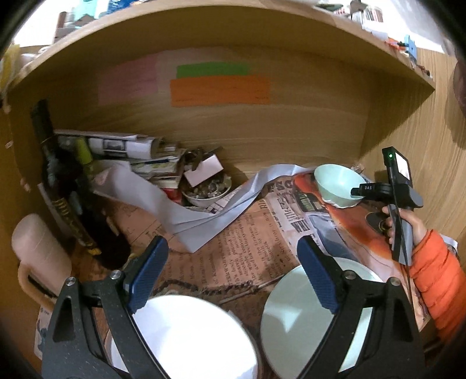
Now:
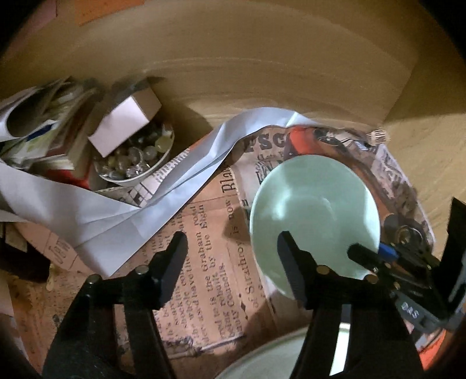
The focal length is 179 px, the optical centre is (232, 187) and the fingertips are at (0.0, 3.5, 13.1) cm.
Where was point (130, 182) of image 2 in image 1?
[209, 201]
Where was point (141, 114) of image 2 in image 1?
[219, 164]
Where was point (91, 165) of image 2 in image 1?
[180, 192]
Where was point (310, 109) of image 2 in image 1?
[306, 162]
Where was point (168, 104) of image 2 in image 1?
[224, 164]
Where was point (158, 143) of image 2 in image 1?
[224, 182]
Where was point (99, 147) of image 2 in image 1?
[190, 180]
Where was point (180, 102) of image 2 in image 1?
[231, 163]
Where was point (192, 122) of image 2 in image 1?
[237, 176]
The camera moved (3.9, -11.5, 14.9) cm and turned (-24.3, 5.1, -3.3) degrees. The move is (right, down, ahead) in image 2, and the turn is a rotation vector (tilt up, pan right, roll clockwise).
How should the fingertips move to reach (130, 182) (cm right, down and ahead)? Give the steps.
Same point in image 1: (209, 201)
Lens distortion: too large to triangulate
Estimated depth ≈ 17.0 cm
Right of the camera ≈ -11.0 cm
Down from the camera ≈ -0.5 cm
From the fingertips = (right, down, depth) - fingertips = (-11.0, -0.5, 17.0) - (0.0, 3.5, 13.1) = (-11.0, -4.0, 3.9) cm
Between the fingers? no
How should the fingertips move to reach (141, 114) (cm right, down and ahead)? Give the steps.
Same point in image 1: (219, 164)
Lens distortion: too large to triangulate
Estimated depth ≈ 14.3 cm
Right of the camera ≈ -8.6 cm
Down from the camera ≈ -6.9 cm
From the fingertips = (right, down, depth) - fingertips = (-8.6, -6.9, 14.3) - (0.0, 3.5, 13.1) = (-8.6, -10.4, 1.2) cm
Between the fingers? no
